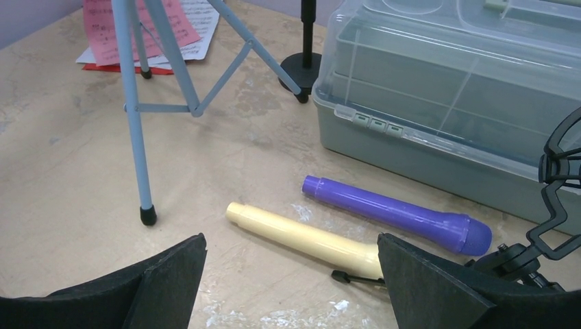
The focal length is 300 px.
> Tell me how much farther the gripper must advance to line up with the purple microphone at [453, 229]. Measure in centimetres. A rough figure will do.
12
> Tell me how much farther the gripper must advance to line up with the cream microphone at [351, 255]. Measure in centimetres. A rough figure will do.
10
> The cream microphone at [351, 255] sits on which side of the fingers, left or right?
right
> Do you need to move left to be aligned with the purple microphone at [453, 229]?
No.
